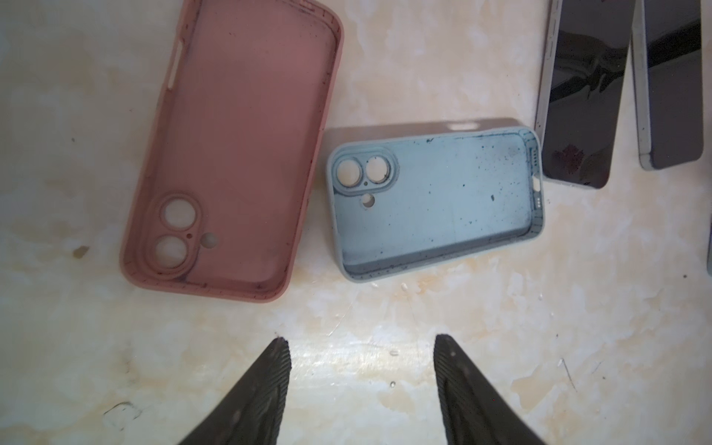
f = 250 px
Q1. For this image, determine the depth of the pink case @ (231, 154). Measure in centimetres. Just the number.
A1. 12.8

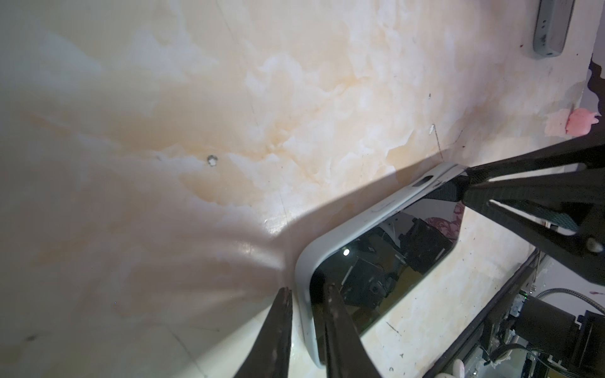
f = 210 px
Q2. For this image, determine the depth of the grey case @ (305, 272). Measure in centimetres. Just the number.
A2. 9.5

